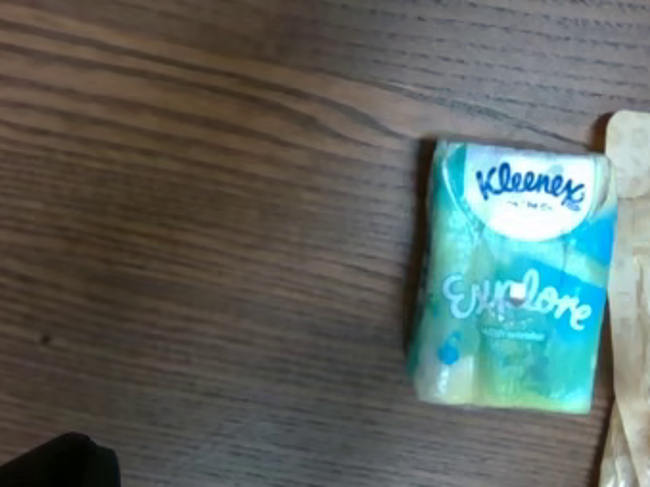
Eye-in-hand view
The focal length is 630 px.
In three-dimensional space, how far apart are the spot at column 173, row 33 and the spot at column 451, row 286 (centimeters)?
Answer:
10.9 cm
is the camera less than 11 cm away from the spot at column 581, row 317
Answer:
no
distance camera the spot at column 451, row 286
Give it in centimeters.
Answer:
16.8 cm
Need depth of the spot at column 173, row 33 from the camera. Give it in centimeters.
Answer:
18.9 cm
